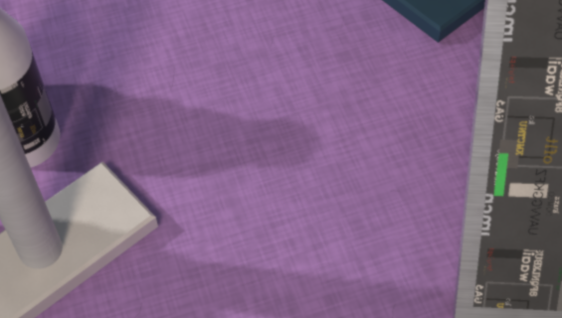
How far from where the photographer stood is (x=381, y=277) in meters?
0.560

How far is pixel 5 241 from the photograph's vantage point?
1.835 feet

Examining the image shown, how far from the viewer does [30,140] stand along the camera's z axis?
0.587m

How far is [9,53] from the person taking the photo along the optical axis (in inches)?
20.90

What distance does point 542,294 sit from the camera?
0.522 meters

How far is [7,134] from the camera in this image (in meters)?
0.454

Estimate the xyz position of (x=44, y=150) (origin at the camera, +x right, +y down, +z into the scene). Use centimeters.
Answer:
(-14.7, -0.5, 60.2)

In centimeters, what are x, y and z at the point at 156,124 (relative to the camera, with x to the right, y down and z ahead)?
(-8.0, -2.2, 62.4)

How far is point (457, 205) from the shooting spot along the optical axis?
587 mm

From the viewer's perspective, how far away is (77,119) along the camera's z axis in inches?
24.68

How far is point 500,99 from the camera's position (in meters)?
0.481

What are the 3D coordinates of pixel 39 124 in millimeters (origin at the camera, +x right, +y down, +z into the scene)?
(-146, -21, 584)

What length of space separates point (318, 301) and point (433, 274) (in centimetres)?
6.8
